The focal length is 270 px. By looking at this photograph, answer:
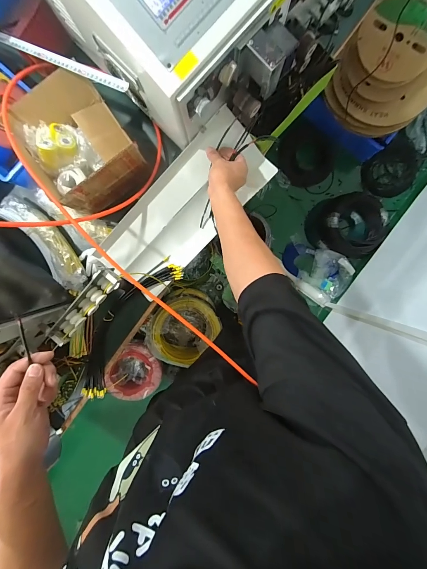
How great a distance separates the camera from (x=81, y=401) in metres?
0.733

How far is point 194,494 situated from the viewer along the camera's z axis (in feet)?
0.823

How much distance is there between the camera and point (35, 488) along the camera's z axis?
362mm

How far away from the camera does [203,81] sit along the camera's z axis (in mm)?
458

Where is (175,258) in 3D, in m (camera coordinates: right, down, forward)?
(-0.096, -0.067, 0.693)

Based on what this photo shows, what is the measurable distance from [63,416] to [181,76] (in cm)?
82.8

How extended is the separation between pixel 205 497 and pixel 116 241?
544 millimetres

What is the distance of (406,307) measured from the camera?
89.8 cm

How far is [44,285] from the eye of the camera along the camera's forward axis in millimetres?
703

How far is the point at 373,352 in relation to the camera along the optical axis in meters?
0.886

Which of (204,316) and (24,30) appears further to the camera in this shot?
(204,316)

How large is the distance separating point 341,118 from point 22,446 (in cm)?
148.9

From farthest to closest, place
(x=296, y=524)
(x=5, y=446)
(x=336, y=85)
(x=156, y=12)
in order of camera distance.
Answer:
(x=336, y=85) → (x=156, y=12) → (x=5, y=446) → (x=296, y=524)

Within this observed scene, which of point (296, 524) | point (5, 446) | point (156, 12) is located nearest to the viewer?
point (296, 524)

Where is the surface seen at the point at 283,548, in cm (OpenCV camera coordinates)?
(4.6, 17.3, 17.9)

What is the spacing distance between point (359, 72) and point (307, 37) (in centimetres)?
68.7

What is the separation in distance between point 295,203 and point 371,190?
39.2 centimetres

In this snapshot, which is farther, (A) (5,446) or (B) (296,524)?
(A) (5,446)

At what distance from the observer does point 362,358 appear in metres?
0.910

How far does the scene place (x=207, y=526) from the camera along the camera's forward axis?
0.219 m

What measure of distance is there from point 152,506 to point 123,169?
564 millimetres

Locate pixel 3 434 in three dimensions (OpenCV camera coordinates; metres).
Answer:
(-0.257, 0.184, 0.334)

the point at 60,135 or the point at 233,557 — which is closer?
the point at 233,557
